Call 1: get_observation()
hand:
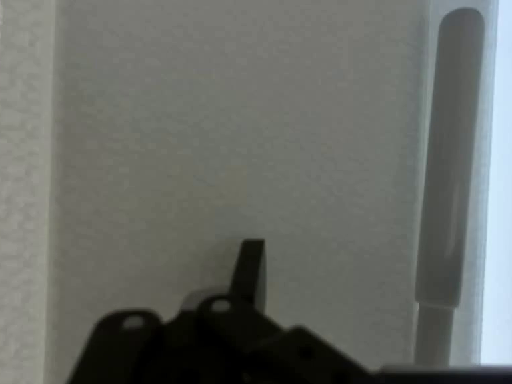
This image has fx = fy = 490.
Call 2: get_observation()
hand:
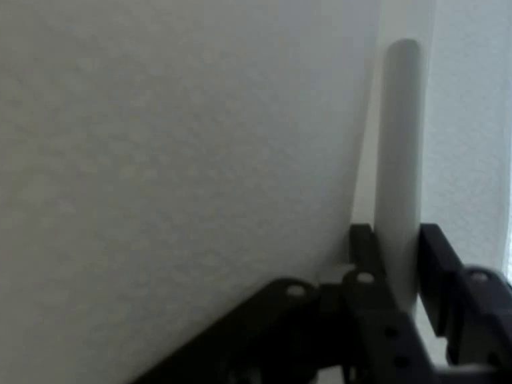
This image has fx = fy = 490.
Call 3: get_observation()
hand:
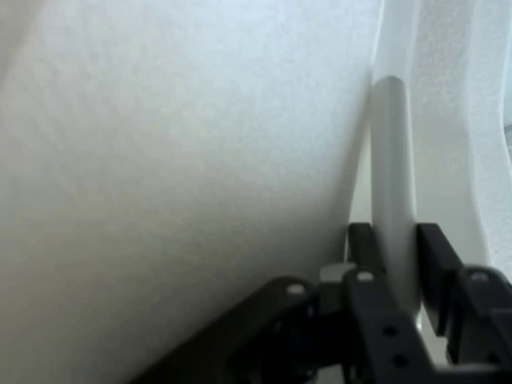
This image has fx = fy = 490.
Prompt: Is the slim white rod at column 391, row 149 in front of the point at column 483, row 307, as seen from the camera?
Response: No

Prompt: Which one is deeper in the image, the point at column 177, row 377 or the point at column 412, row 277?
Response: point at column 412, row 277

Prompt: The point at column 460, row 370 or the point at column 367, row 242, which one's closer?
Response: point at column 460, row 370

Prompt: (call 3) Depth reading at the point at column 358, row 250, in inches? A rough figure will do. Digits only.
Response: 6

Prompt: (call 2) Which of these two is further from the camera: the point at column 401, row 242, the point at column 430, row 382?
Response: point at column 401, row 242

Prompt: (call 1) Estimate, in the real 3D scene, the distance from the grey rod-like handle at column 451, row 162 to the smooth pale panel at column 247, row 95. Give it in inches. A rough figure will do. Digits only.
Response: 3

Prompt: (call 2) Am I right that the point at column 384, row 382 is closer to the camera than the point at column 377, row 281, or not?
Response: Yes

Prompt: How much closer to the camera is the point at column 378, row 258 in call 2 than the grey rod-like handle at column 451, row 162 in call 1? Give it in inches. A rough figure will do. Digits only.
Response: 1

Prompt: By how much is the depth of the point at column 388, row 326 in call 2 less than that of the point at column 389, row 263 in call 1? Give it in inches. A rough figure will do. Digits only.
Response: 3

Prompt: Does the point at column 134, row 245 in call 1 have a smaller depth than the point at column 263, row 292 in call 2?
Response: No

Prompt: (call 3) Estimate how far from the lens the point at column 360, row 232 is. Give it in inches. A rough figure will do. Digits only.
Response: 6

